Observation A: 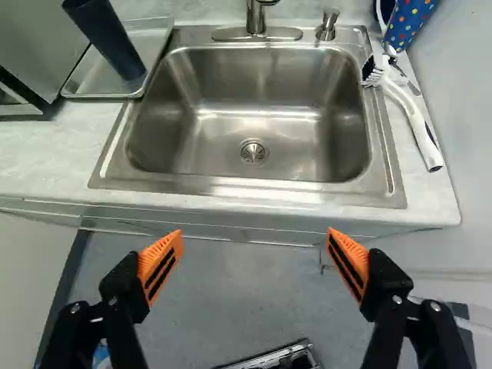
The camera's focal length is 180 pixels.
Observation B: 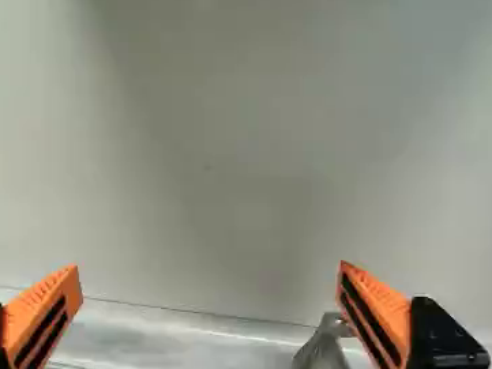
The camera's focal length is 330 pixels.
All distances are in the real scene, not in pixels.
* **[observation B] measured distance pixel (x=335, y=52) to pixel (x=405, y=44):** 4.3 cm.
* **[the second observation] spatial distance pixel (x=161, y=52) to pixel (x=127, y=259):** 23.0 cm.
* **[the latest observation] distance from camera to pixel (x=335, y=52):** 23.2 cm.
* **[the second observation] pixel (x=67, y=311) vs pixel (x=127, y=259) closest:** Pixel (x=67, y=311).
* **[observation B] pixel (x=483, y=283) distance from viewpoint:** 33.2 cm.
